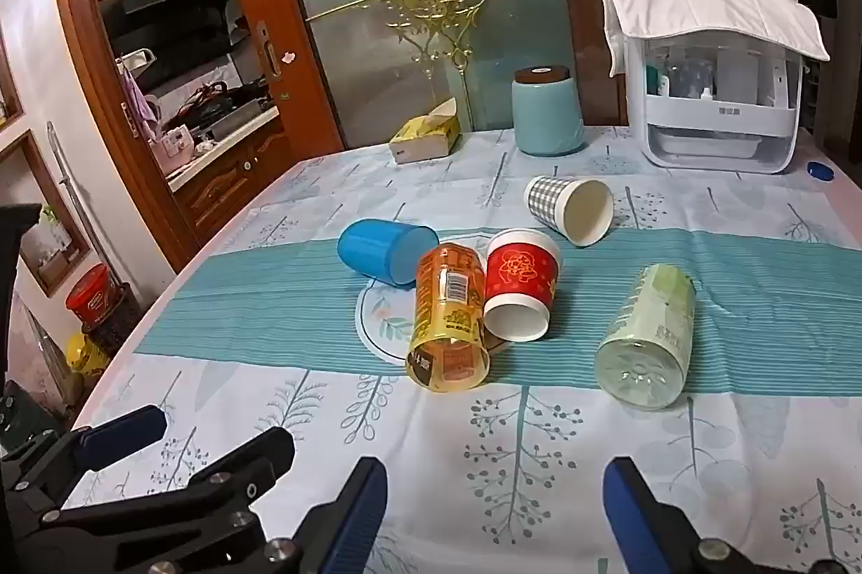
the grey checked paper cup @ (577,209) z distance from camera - 42 centimetres
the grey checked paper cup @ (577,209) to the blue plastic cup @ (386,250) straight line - 20 centimetres
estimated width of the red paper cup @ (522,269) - 6 centimetres
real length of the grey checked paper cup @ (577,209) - 9 centimetres
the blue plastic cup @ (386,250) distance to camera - 40 centimetres
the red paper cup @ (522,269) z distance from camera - 34 centimetres
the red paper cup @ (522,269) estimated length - 10 centimetres
